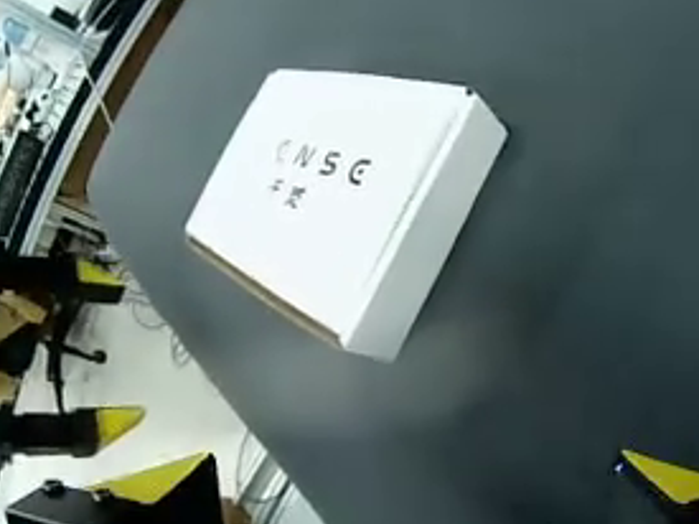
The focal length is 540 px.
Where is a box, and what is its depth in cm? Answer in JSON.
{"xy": [349, 207], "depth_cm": 26.7}
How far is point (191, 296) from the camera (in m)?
0.411
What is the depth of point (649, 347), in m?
0.206
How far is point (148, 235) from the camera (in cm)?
50.1
